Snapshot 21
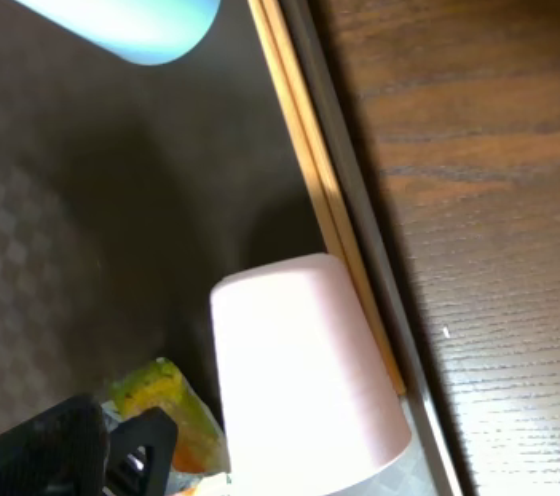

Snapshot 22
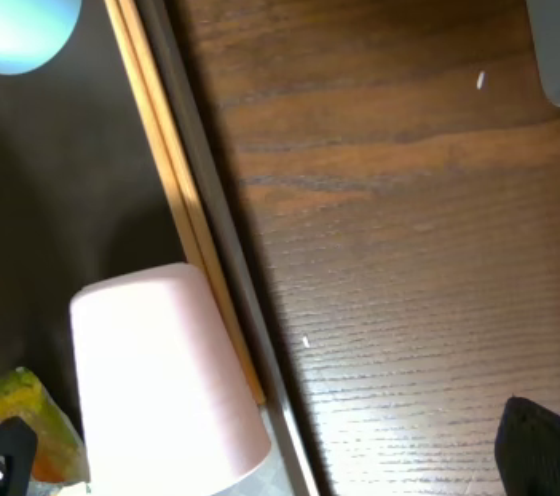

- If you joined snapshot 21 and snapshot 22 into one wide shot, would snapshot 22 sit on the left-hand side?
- No.
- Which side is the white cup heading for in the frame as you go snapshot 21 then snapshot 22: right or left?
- Left.
